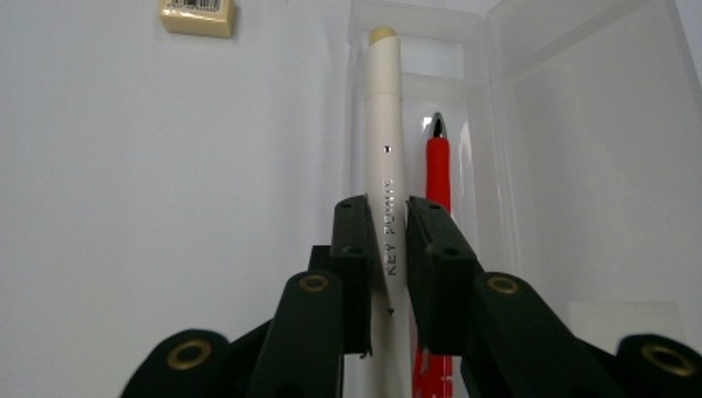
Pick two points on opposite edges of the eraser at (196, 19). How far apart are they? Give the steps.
Real span ≈ 3.4 cm
Opposite edges: (161, 19), (232, 19)
Span in the image = 232 - 161 = 71 px
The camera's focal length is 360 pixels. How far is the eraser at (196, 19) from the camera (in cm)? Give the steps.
Distance from the camera = focal length × real span / span in the image = 360 × 3.4 / 71 = 17.2 cm
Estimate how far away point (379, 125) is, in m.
0.095
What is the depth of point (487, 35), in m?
0.212
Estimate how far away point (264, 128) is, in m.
0.177
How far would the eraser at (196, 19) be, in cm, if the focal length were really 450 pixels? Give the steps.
Distance from the camera = focal length × real span / span in the image = 450 × 3.4 / 71 = 21.5 cm
